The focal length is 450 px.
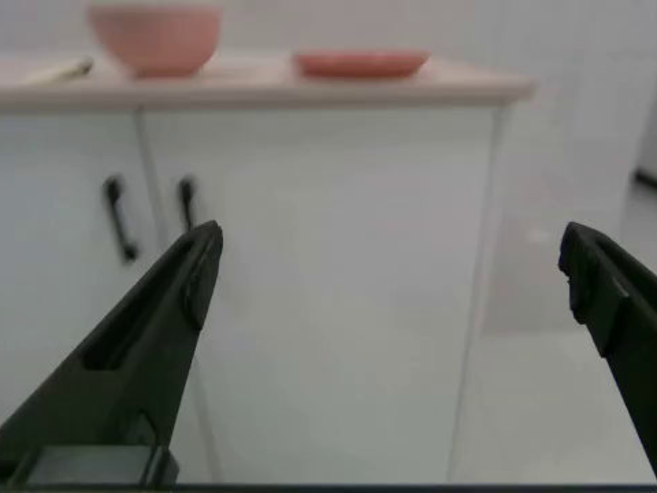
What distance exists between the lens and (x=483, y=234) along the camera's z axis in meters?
0.52

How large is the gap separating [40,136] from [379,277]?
400 millimetres

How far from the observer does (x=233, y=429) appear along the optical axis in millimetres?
686

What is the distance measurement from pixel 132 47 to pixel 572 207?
1.09 m

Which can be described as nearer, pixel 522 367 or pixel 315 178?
pixel 315 178

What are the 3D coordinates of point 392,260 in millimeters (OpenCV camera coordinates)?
(78, 18, 547)

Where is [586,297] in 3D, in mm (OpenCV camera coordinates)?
(62, 12, 104)

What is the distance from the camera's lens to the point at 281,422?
2.229 ft

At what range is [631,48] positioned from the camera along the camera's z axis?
0.96 m

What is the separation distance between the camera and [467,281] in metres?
0.56

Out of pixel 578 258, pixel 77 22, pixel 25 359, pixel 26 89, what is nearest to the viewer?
pixel 578 258

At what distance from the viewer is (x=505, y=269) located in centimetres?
123.6

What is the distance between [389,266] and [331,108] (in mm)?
200

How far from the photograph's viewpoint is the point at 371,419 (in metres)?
0.67

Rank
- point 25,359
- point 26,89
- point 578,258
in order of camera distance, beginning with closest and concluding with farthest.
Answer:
point 578,258, point 26,89, point 25,359

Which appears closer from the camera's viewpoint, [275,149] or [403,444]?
[275,149]

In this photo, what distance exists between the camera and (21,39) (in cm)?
100.0

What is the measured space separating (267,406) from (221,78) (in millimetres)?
448

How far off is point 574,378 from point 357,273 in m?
0.78

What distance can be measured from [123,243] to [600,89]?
1.06 meters

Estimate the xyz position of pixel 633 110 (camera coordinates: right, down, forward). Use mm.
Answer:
(737, -330, 1027)

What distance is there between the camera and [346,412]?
2.191ft

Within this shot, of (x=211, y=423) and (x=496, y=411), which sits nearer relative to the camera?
(x=211, y=423)
